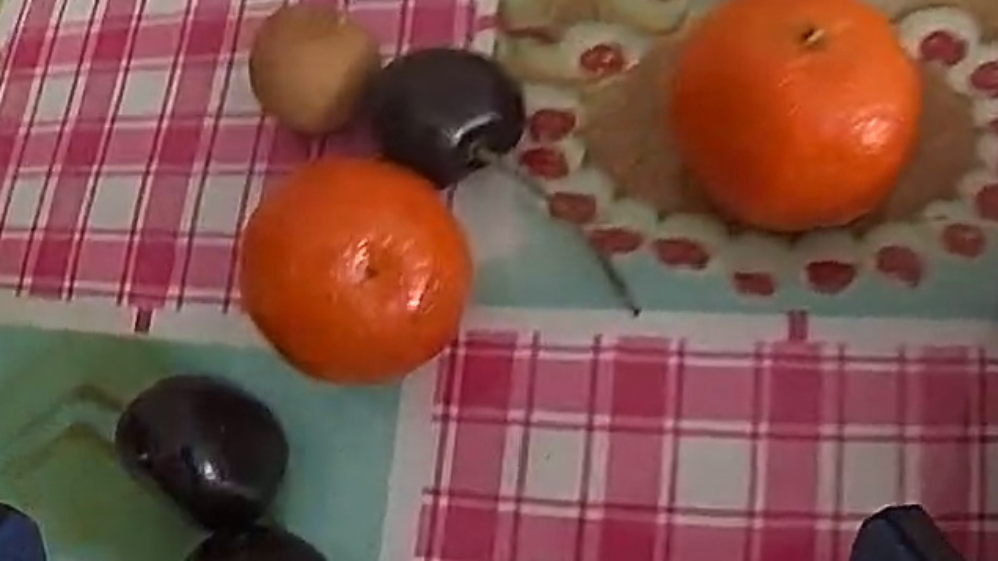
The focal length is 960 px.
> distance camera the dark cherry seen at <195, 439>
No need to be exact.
The camera is 15 cm from the dark cherry seen at <195, 439>.
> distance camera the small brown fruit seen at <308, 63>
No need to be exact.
The camera is 17 cm from the small brown fruit seen at <308, 63>.
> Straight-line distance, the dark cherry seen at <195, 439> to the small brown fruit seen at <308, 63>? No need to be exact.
Roughly 7 cm.
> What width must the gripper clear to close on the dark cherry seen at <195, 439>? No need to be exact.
3 cm or so.
